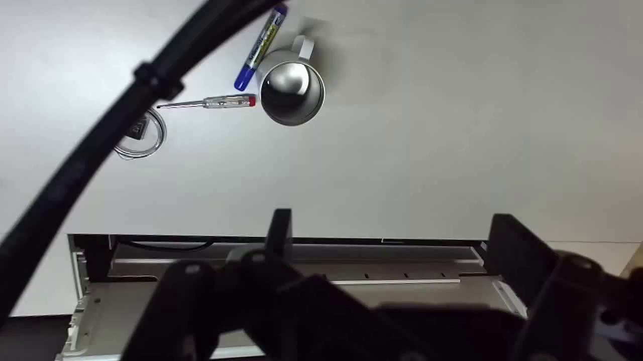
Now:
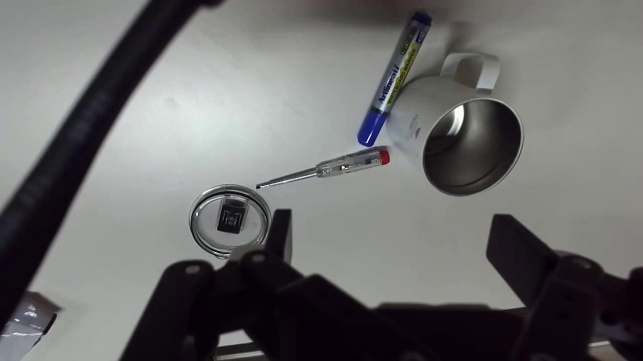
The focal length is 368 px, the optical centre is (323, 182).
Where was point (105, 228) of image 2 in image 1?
[33, 118]
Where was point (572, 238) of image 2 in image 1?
[388, 187]
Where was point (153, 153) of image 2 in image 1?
[80, 67]
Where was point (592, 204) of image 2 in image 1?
[401, 164]
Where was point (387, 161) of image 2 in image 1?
[253, 104]
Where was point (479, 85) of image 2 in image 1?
[300, 55]
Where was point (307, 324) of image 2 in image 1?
on the gripper
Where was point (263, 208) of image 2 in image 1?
[161, 123]
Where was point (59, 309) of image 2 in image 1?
out of view
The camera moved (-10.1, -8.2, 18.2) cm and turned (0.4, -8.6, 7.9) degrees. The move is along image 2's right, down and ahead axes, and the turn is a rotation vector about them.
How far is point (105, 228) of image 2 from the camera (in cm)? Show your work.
Same point in image 1: (33, 118)
Lens distortion: small
Corrected for the turn = (33, 118) rotated by (-0.4, 8.6, -7.9) degrees = (109, 160)
Disparity in y = 160 - 228 = -68 px
Pixels from centre = 160 - 182 = -22 px
Depth = (focal length * move down - pixels from centre * move ahead) / disparity = (368 * (-8.2) - (-22) * 18.2) / (-68) = (-3017.6 - (-400.4)) / (-68) = -2617.2 / (-68) = 38.5 cm
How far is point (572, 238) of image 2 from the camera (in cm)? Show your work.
Same point in image 1: (388, 187)
Lens distortion: small
Corrected for the turn = (388, 187) rotated by (-0.4, 8.6, -7.9) degrees = (447, 177)
Disparity in x = 447 - 572 = -125 px
Pixels from centre = 447 - 323 = 124 px
Depth = (focal length * move right - pixels from centre * move ahead) / disparity = (368 * (-10.1) - 124 * 18.2) / (-125) = (-3716.8 - 2256.8) / (-125) = -5973.6 / (-125) = 47.8 cm
